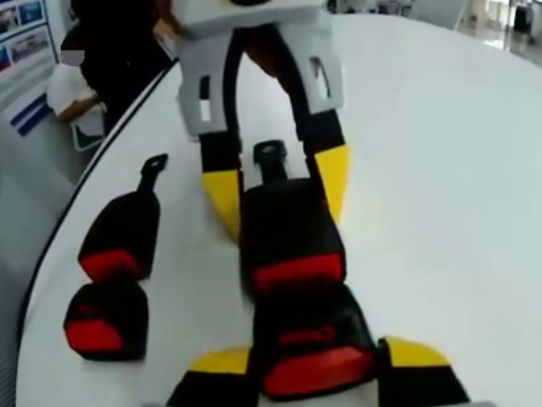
Input: Roughly how far is the point at [504, 312] from the point at [394, 81] in the actual scene?
A. 358 millimeters
B. 179 millimeters
Output: A
Input: Need depth of the point at [258, 189] from the camera.
A. 177 millimeters
B. 103 millimeters
Output: A
Input: What depth does the camera see the point at [415, 297] at?
A. 128 millimeters
B. 539 millimeters
C. 1106 millimeters
D. 262 millimeters
Output: A
Input: How far does the camera sit from the point at [95, 382]?
A. 65 millimeters
B. 117 millimeters
Output: B
Input: How far is the point at [405, 75] from me, looking through this camera?
A. 378 millimeters
B. 267 millimeters
Output: A
Input: At what distance from the camera does the point at [113, 259] appear?
A. 83 millimeters
B. 278 millimeters
C. 152 millimeters
Output: C
Input: What's the range from the camera to the point at [504, 312]?
A. 17 millimeters
B. 58 millimeters
C. 31 millimeters
D. 105 millimeters
Output: D
